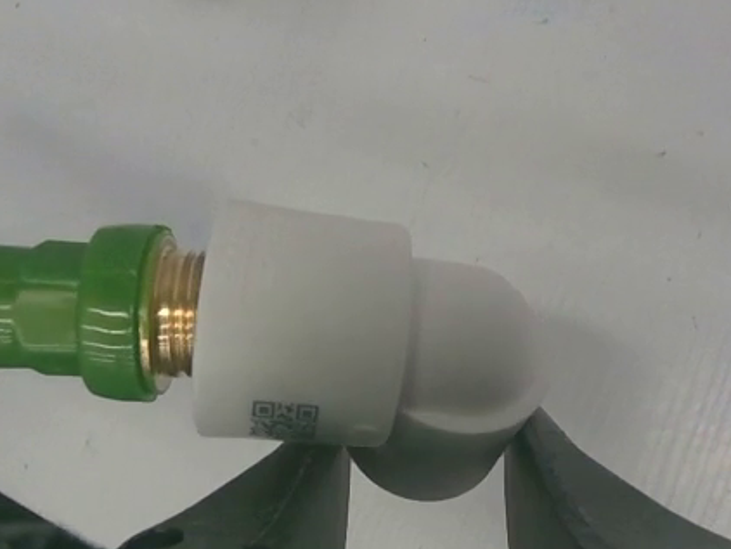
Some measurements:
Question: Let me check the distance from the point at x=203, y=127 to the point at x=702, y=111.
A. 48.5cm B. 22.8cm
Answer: B

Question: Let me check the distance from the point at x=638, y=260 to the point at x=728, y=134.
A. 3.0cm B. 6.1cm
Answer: B

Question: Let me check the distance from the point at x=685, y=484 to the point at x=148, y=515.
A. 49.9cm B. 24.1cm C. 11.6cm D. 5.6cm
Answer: B

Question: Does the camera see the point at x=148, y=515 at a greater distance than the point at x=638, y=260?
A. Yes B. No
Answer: A

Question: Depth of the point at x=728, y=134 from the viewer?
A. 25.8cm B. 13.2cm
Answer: A

